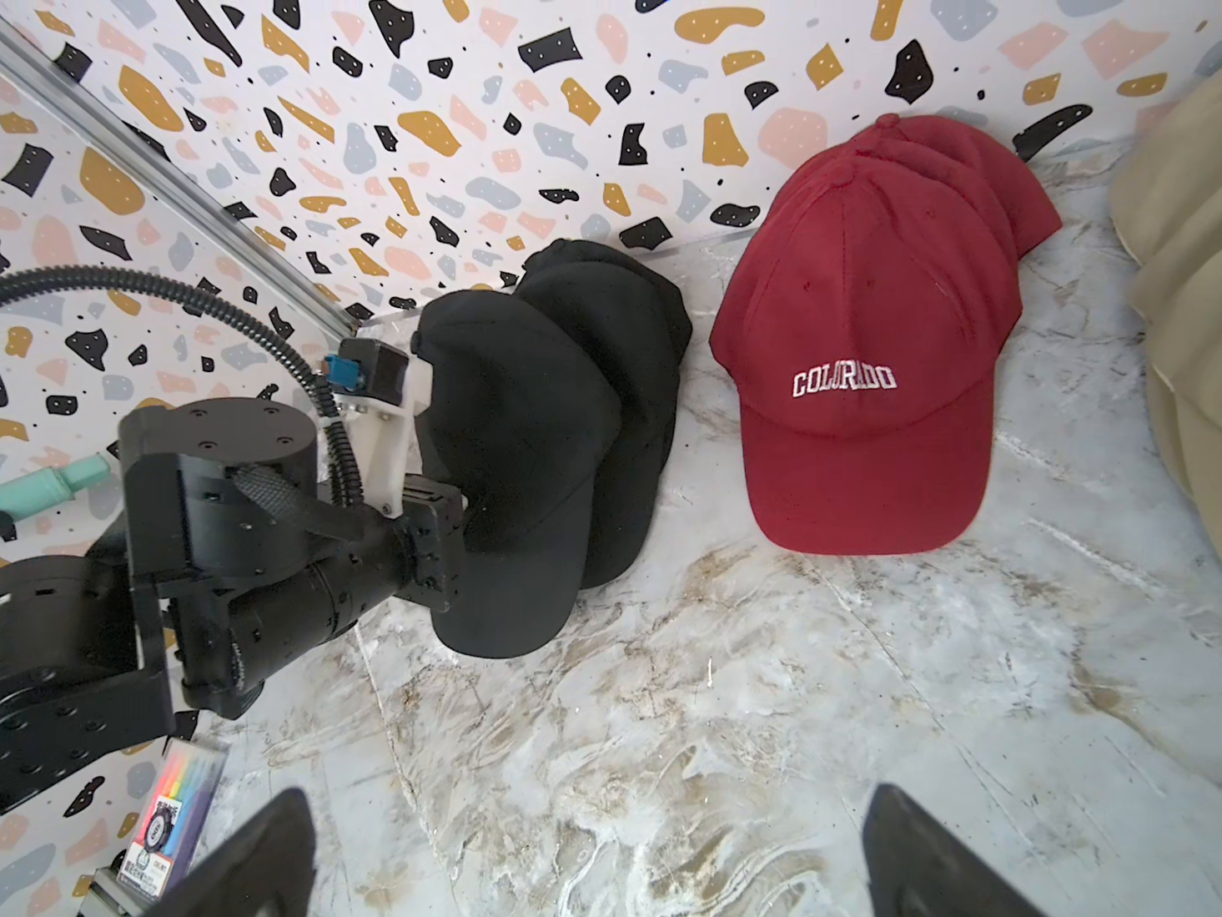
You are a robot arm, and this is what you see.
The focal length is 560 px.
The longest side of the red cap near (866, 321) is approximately 310 mm.
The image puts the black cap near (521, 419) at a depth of 416 mm.
